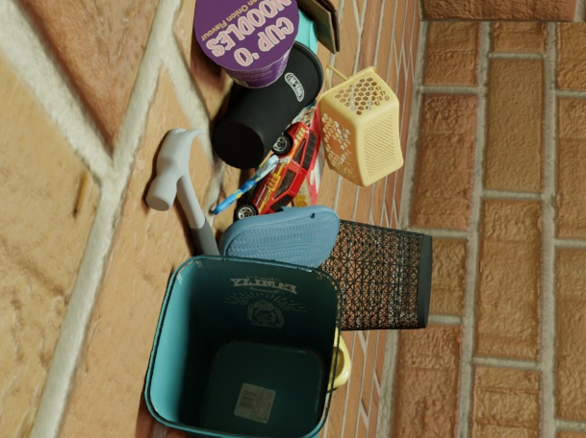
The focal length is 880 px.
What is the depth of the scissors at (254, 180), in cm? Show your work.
Edge pixels: (266, 167), (242, 193)
Real span parallel to the image plane ≈ 5.2 cm
Span in pixels = sqrt((266 - 242)^2 + (193 - 167)^2) = 35 px
Depth = focal length * real span / span in pixels = 880 * 5.2 / 35 = 130.7 cm
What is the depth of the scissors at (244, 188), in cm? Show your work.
Edge pixels: (214, 215), (278, 156)
Real span parallel to the image plane ≈ 11.2 cm
Span in pixels = sqrt((278 - 214)^2 + (215 - 156)^2) = 87 px
Depth = focal length * real span / span in pixels = 880 * 11.2 / 87 = 113.3 cm
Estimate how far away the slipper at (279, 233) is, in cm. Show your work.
Edge pixels: (224, 230), (334, 245)
Real span parallel to the image plane ≈ 15.1 cm
Span in pixels = sqrt((334 - 224)^2 + (245 - 230)^2) = 111 px
Depth = focal length * real span / span in pixels = 880 * 15.1 / 111 = 119.7 cm
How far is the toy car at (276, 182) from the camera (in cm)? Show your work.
Edge pixels: (300, 122), (234, 221)
Real span parallel to the image plane ≈ 16.6 cm
Span in pixels = sqrt((300 - 234)^2 + (221 - 122)^2) = 119 px
Depth = focal length * real span / span in pixels = 880 * 16.6 / 119 = 122.8 cm
